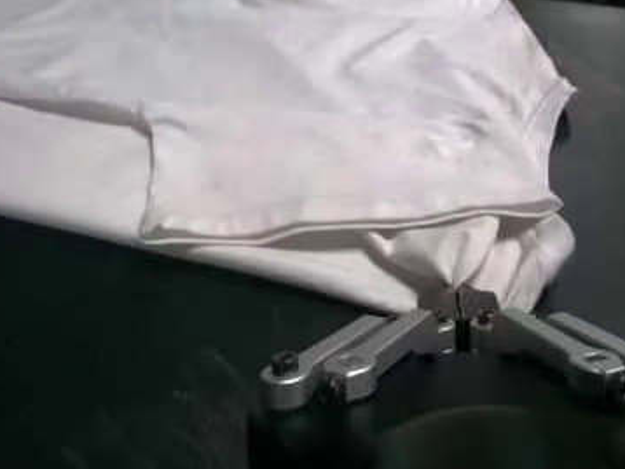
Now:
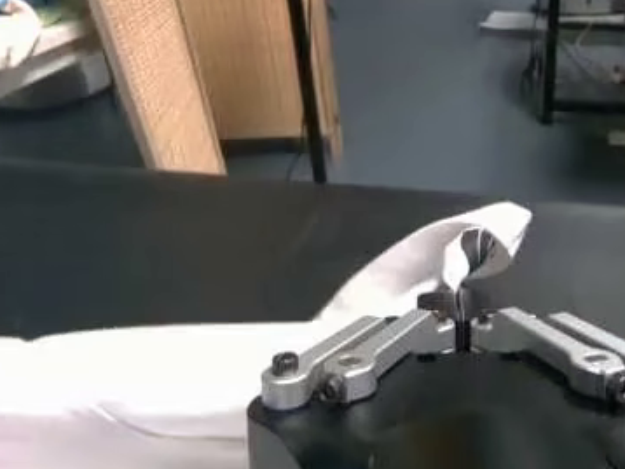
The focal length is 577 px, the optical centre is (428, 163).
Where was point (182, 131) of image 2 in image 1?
hidden
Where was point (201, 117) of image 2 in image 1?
hidden
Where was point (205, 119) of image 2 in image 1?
hidden
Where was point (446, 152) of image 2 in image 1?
hidden
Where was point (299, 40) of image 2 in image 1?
out of view
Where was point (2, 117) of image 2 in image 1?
out of view
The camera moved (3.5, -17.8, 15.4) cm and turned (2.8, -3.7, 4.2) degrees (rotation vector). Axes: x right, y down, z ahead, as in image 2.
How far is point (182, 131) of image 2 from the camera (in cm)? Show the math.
In image 1: hidden, so can't triangulate
Estimated depth ≈ 126.8 cm
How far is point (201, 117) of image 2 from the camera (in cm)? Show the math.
In image 1: hidden, so can't triangulate
Estimated depth ≈ 145.0 cm
